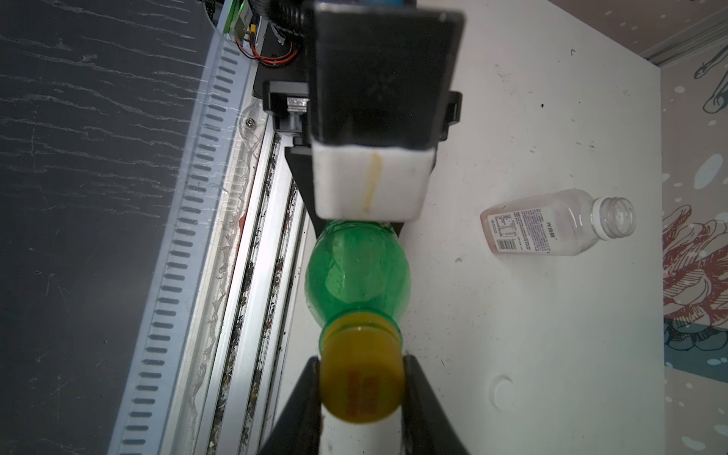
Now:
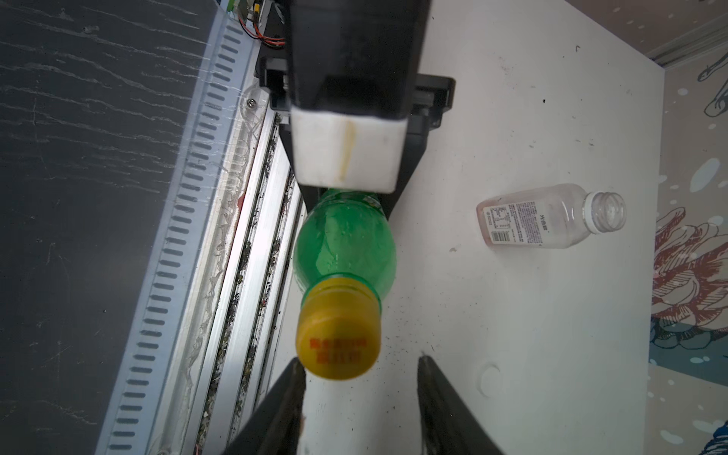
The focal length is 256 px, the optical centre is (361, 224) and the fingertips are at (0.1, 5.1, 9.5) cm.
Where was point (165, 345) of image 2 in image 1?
[168, 374]
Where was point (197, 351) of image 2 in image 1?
[201, 378]
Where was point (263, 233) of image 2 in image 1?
[266, 252]
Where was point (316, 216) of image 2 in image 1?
[326, 242]
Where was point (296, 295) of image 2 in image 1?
[307, 322]
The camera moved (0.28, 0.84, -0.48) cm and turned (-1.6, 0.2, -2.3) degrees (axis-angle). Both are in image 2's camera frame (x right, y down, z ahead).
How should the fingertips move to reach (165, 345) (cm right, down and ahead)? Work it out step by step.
Same point in image 1: (168, 374)
Lens distortion: small, but non-square pixels can throw off triangulation
Depth by eye ≈ 25.9 cm
Right of the camera ≈ -20.0 cm
Down from the camera ≈ 11.5 cm
From the fingertips = (right, down, depth) - fingertips = (-20.0, 11.5, 25.9) - (0.1, 5.1, 9.5) = (-20.1, 6.4, 16.4) cm
Between the fingers? no
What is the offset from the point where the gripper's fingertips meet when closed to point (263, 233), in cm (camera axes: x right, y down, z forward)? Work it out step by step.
Same point in image 1: (266, 252)
Lens distortion: small
With the camera's turn undone = (266, 252) rotated by (1.6, -0.2, 2.3) degrees = (264, 241)
Disparity in y = 241 - 233 = 8 px, too small to triangulate
Depth by eye ≈ 29.4 cm
Right of the camera = (x - centre x) * depth / focal length = (263 - 361) * 29.4 / 256 = -11.3 cm
Down from the camera = (y - centre y) * depth / focal length = (233 - 224) * 29.4 / 256 = 1.0 cm
From the fingertips = (right, down, depth) - fingertips = (-11.3, 1.0, 29.4) - (0.1, 5.1, 9.5) = (-11.4, -4.1, 19.9) cm
Between the fingers? no
